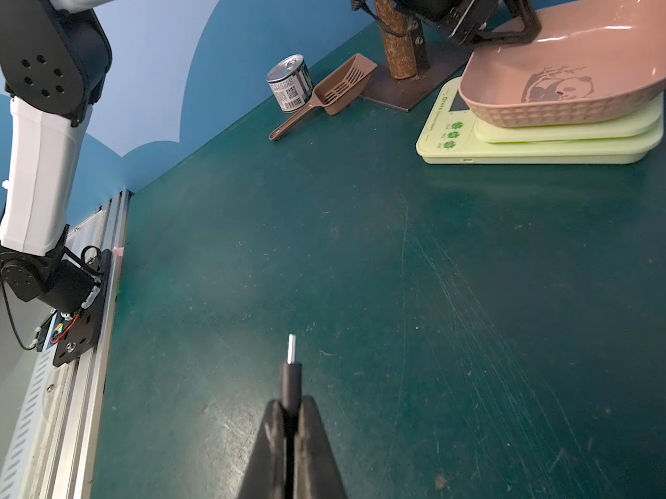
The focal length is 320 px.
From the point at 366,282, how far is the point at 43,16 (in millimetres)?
345

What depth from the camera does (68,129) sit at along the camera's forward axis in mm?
295

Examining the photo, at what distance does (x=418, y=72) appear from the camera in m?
0.50

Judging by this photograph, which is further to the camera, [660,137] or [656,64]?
[660,137]

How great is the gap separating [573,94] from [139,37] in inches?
26.22

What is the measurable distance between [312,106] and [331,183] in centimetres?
18.8

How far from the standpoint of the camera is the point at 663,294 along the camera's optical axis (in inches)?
9.38

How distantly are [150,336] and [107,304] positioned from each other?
137 millimetres

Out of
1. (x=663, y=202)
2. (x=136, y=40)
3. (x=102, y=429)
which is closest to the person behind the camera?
(x=663, y=202)

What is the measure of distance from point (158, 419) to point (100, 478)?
74 mm

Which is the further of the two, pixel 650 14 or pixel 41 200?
pixel 41 200

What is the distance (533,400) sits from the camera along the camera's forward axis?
0.734 feet

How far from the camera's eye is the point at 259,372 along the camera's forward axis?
29.6 cm

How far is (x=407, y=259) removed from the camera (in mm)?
316

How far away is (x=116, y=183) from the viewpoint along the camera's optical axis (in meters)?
0.67

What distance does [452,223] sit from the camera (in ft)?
1.06

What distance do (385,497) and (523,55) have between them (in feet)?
1.28

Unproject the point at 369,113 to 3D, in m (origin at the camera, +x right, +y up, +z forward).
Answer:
(0.051, 0.192, 0.493)

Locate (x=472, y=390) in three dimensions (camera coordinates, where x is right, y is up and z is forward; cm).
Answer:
(9.1, -8.8, 23.7)

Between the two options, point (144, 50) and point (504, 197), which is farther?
point (144, 50)

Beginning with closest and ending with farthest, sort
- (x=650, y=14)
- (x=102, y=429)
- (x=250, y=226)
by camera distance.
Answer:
(x=650, y=14) < (x=102, y=429) < (x=250, y=226)

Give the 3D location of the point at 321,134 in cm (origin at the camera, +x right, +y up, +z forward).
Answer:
(-2.2, 17.1, 50.9)

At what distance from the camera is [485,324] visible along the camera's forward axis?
0.26 meters
